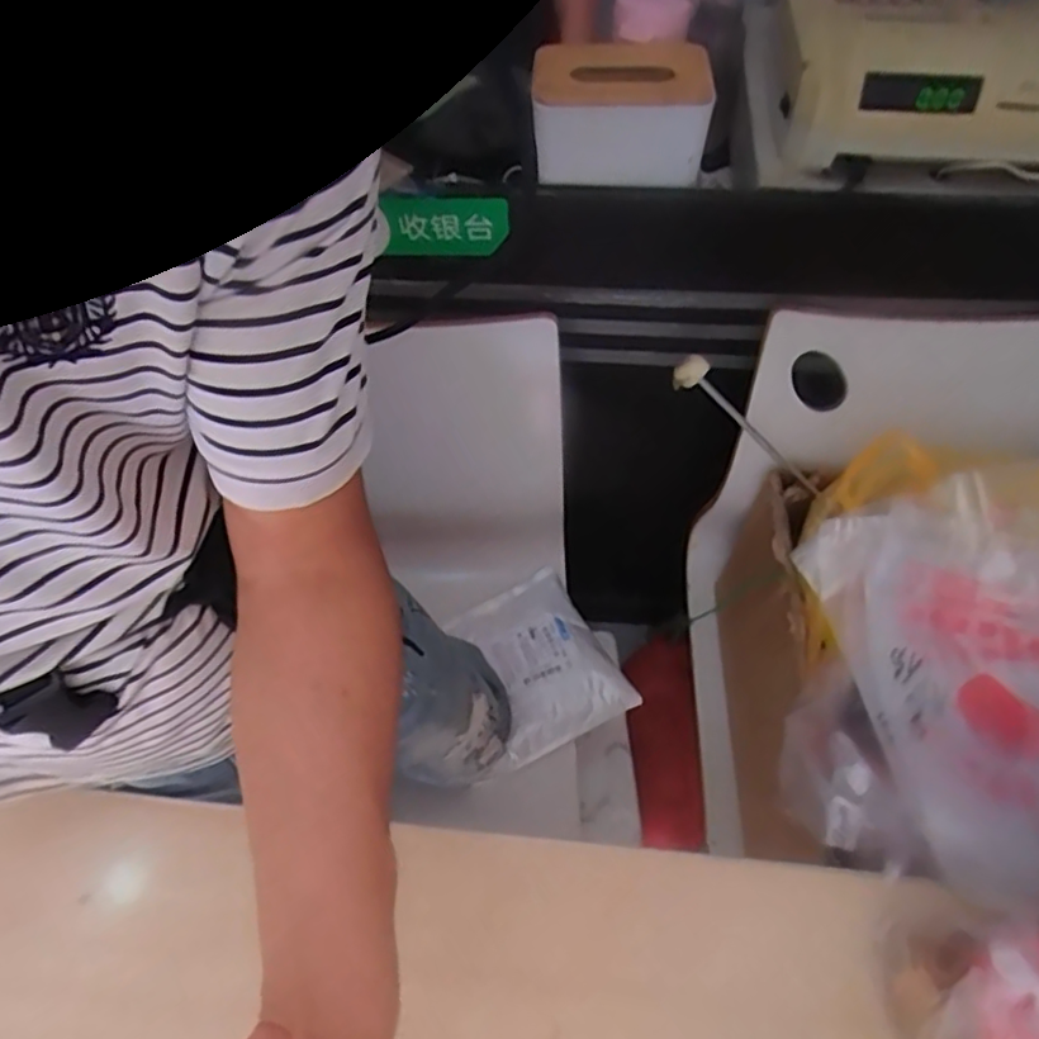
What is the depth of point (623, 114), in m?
0.64
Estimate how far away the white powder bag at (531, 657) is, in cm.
93.5
